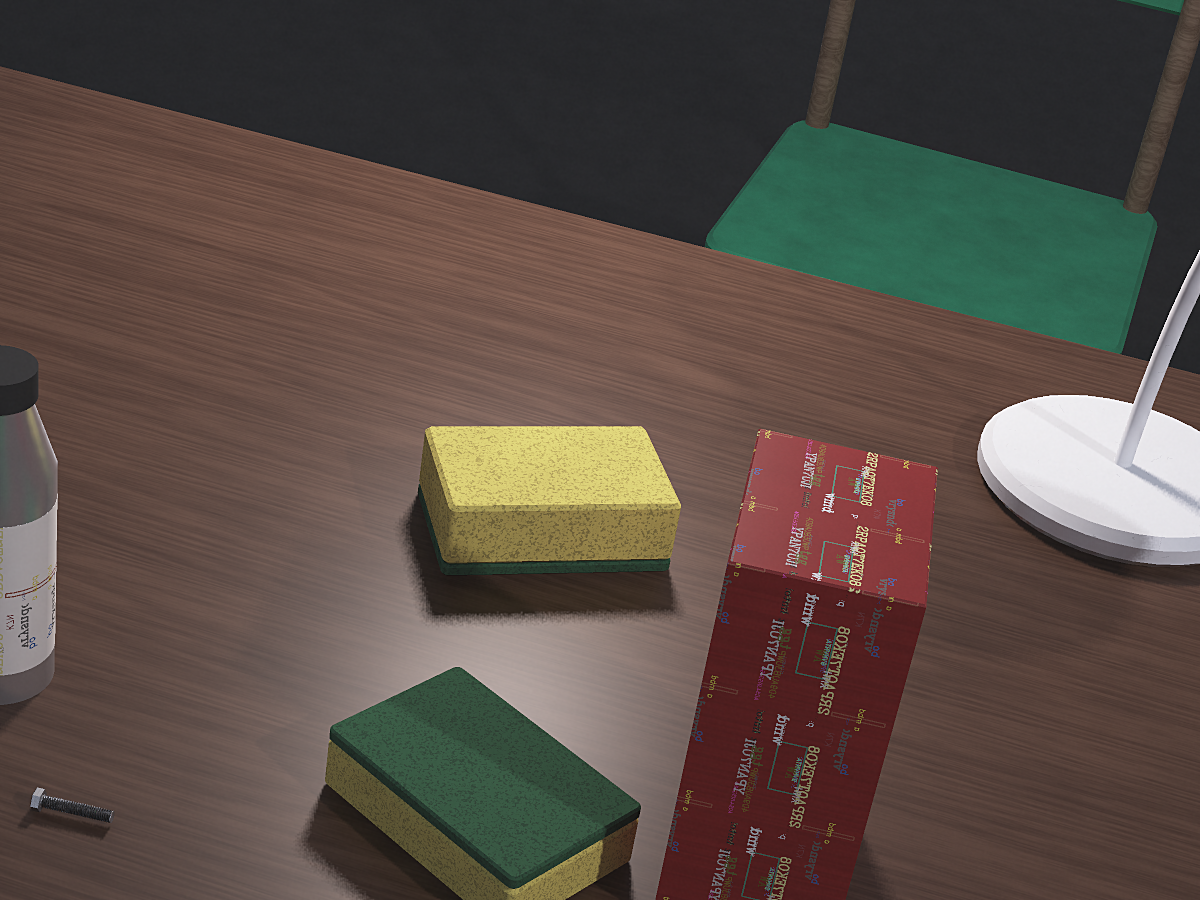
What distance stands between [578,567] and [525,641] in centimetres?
6.1

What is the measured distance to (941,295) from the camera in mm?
2192

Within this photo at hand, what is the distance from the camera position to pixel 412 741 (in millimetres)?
832

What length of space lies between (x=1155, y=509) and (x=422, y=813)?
1.509 ft

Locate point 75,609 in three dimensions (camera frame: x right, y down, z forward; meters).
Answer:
(-0.224, 0.068, 0.918)

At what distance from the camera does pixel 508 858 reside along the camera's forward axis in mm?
784

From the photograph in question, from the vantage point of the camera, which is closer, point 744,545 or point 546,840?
point 744,545

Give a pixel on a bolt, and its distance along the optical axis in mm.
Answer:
[68,806], 807 mm

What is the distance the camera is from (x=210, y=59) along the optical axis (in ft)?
11.856

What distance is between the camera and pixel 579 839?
798mm

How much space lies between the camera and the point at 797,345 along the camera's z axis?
1219mm

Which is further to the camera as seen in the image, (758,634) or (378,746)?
(378,746)

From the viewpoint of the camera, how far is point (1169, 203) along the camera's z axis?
145.16 inches

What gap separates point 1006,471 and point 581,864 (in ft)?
1.282

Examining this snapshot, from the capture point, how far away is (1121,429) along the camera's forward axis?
1.152m

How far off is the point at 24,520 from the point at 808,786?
1.023 feet

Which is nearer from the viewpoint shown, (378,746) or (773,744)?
(773,744)

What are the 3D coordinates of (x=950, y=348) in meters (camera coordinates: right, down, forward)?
(0.203, -0.059, 1.243)
